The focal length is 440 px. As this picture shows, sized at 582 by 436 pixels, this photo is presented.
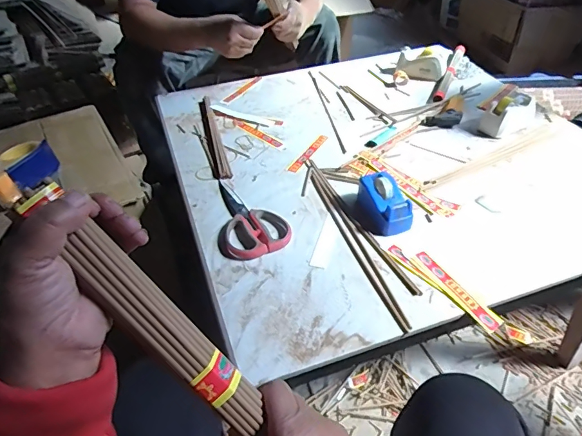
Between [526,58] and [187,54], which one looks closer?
[187,54]

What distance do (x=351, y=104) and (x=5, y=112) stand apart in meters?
1.419

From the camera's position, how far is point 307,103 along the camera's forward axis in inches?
39.06

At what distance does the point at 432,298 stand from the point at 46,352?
0.467 meters

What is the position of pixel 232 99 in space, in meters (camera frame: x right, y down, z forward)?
(-0.135, -0.271, 1.017)

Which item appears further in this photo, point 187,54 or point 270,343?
point 187,54

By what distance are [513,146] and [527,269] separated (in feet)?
1.059

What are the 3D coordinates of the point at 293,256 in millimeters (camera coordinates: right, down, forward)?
(3, 56, 645)

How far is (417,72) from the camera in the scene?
1046mm

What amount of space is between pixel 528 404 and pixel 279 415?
32.12 inches

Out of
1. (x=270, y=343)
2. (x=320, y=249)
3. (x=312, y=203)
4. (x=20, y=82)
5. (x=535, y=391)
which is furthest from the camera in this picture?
(x=20, y=82)

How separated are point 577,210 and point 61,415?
74.2 cm

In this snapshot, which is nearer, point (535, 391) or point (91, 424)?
point (91, 424)

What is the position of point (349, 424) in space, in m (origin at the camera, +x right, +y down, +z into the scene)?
(0.117, 0.413, 0.886)

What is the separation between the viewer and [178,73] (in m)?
1.194

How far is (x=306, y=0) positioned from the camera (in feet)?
3.712

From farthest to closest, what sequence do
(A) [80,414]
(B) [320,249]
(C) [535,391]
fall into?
(C) [535,391], (B) [320,249], (A) [80,414]

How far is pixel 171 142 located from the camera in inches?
34.83

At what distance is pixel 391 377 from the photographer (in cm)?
95.3

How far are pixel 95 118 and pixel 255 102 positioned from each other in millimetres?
361

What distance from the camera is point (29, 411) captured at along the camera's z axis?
244mm

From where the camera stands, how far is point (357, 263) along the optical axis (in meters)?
0.634

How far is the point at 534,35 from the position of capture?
186.4cm
